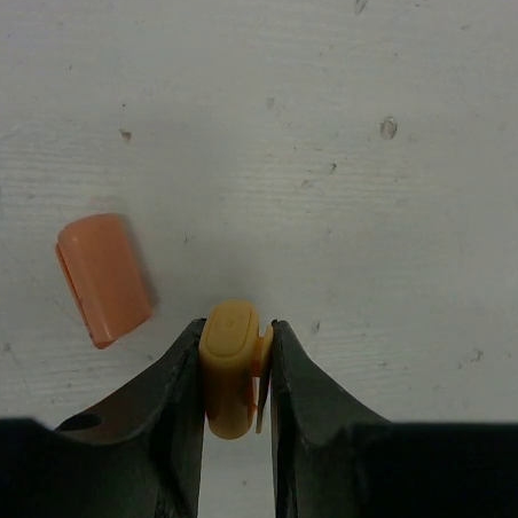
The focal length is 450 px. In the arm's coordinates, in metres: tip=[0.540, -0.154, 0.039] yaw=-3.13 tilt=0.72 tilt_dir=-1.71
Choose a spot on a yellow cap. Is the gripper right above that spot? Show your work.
Yellow cap: pixel (233, 347)
Going straight down, the gripper lands at: (247, 327)
Error right in the picture ≈ -0.007 m
Error up in the picture ≈ 0.005 m (measured parallel to the ground, though from here the point appears below the landing spot)
Picture right, in the arm's axes = (cos(yaw), sin(yaw)) = (cos(-3.13), sin(-3.13)) = (-1.000, -0.012)
Picture up, in the arm's axes = (-sin(yaw), cos(yaw)) = (0.012, -1.000)
Move = error right * picture right + error up * picture up = -0.007 * (-1.000, -0.012) + 0.005 * (0.012, -1.000) = (0.007, -0.005) m
Goal = tip + move = (0.540, -0.154) + (0.007, -0.005) = (0.547, -0.159) m
Length of the move = sqrt(0.007^2 + (-0.005)^2) = 0.009 m
Lined up (within 0.02 m)? 0.009 < 0.02, so yes
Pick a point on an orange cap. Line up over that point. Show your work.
Orange cap: pixel (95, 254)
Going straight down, the gripper lands at: (247, 327)
Error right in the picture ≈ -0.049 m
Error up in the picture ≈ 0.024 m
Picture right, in the arm's axes = (cos(yaw), sin(yaw)) = (cos(-3.13), sin(-3.13)) = (-1.000, -0.012)
Picture up, in the arm's axes = (-sin(yaw), cos(yaw)) = (0.012, -1.000)
Move = error right * picture right + error up * picture up = -0.049 * (-1.000, -0.012) + 0.024 * (0.012, -1.000) = (0.049, -0.023) m
Goal = tip + move = (0.540, -0.154) + (0.049, -0.023) = (0.589, -0.177) m
Length of the move = sqrt(0.049^2 + (-0.023)^2) = 0.054 m
Lined up before the move (within 0.02 m)? 0.054 >= 0.02, so no
